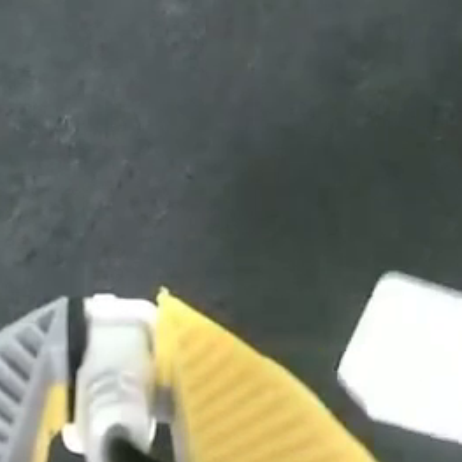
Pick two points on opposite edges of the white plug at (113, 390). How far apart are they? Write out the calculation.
True size ≈ 1.2 cm
Edges: (76, 384), (156, 397)
Apparent size = √((156 − 76)² + (397 − 384)²) = 81 px
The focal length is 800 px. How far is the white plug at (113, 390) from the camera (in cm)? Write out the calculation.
Distance = focal length × true size ÷ apparent size = 800 × 1.2 ÷ 81 = 11.9 cm
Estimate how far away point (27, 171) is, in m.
0.177
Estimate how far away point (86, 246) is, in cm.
18.4
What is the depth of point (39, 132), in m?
0.174
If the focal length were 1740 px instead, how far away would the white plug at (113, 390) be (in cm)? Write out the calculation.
Distance = focal length × true size ÷ apparent size = 1740 × 1.2 ÷ 81 = 25.8 cm
